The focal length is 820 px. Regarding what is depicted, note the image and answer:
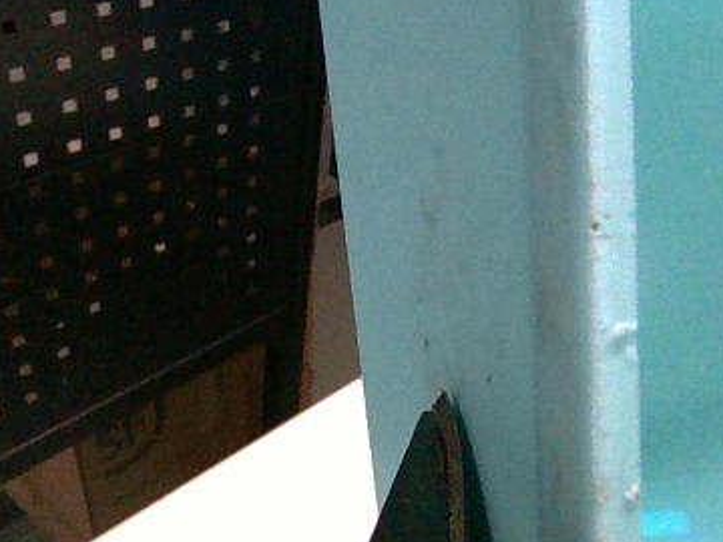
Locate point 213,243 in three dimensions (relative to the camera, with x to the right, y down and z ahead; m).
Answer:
(-0.143, -0.027, 0.809)

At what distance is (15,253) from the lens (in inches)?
25.97

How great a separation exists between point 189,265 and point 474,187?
74.0 cm

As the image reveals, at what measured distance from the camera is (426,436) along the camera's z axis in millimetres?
87

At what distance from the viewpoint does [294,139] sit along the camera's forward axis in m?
0.819

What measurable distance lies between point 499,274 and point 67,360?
0.734 meters

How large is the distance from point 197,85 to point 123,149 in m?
0.084

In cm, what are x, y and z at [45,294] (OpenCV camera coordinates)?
(-26.4, 1.9, 69.8)

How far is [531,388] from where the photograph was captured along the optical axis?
0.069 meters

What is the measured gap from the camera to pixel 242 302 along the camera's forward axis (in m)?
0.881

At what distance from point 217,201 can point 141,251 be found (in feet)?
0.288

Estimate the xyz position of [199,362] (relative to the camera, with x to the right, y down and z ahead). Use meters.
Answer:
(-0.171, 0.097, 0.884)

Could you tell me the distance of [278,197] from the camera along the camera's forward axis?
2.751ft

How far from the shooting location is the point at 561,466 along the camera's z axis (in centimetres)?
6.5

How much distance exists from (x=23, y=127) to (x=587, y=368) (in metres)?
0.622

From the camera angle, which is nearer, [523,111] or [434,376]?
[523,111]

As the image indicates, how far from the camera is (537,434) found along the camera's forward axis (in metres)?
0.069

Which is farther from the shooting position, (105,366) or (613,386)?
(105,366)

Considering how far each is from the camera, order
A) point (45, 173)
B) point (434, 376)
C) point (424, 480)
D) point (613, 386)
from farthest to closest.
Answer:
point (45, 173) > point (434, 376) > point (424, 480) > point (613, 386)

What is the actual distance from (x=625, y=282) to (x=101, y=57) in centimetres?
62.9

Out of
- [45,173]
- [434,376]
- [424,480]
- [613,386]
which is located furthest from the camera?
[45,173]

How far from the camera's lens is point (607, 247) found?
0.189ft
